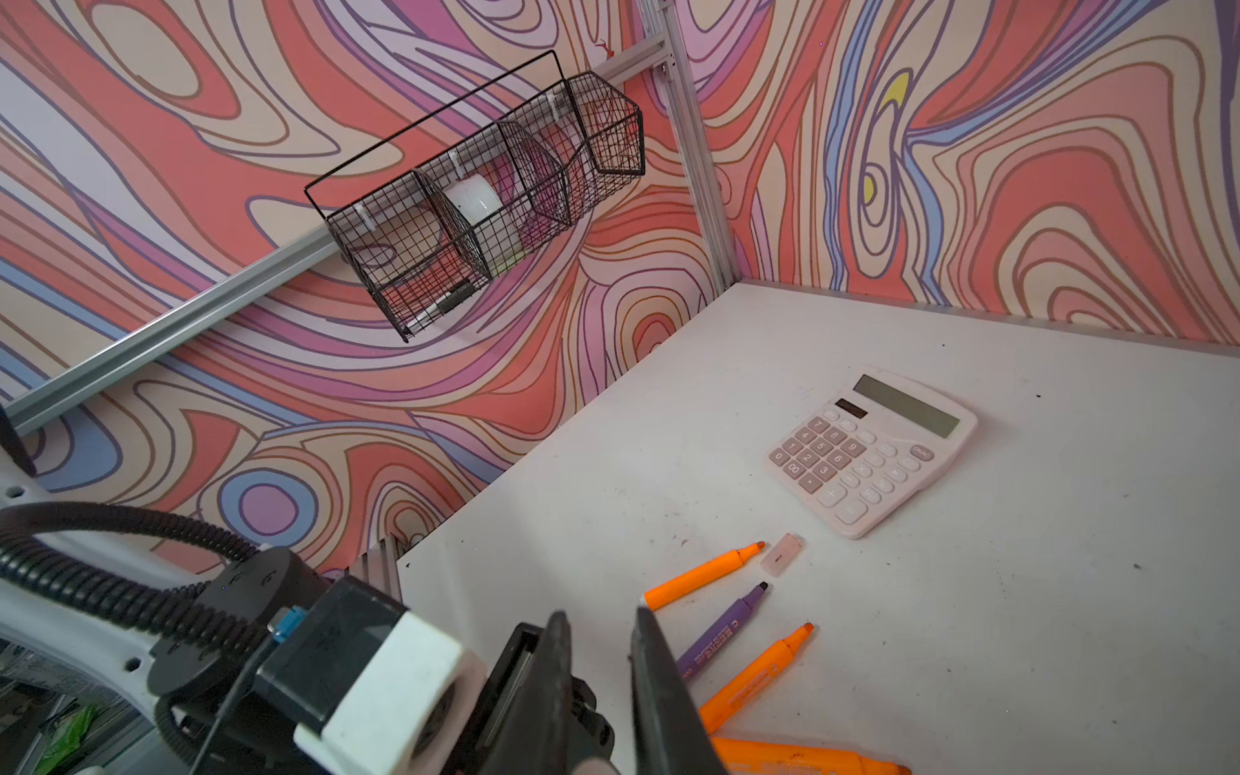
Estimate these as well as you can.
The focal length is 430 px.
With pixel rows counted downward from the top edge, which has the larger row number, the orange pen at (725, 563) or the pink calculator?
the orange pen

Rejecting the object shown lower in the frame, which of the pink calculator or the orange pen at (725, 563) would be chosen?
the pink calculator

